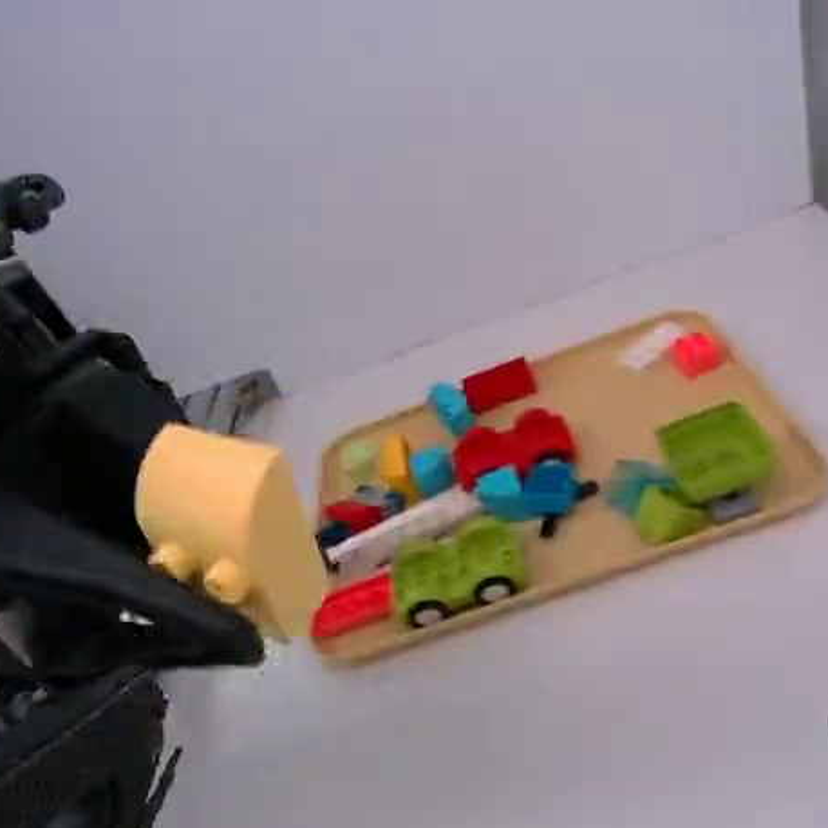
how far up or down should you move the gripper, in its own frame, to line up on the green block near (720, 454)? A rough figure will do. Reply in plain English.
For the arm to point straight at the green block near (720, 454), its up/down shift in gripper coordinates is 0.14 m down.
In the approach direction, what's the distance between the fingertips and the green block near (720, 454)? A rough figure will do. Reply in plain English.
In the gripper's forward direction, the gap from the tips to the green block near (720, 454) measures 0.35 m.
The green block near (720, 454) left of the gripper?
No.
